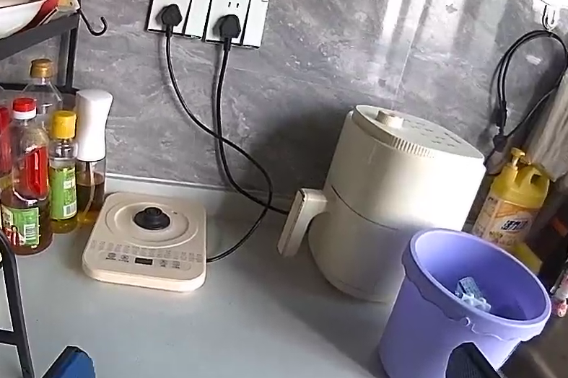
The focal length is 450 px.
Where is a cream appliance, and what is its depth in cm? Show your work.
Location: (146, 240)
Opposite edges: (90, 234), (205, 249)
Size in pixels = √((205 - 90)² + (249 - 234)²) = 116 px
Real size ≈ 17.2 cm
Distance from the camera = focal length × real size / size in pixels = 450 × 17.2 / 116 = 66.7 cm
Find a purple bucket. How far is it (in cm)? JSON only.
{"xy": [426, 324], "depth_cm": 45.6}
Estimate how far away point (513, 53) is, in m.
0.73
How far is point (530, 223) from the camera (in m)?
0.86
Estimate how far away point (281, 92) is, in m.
0.71
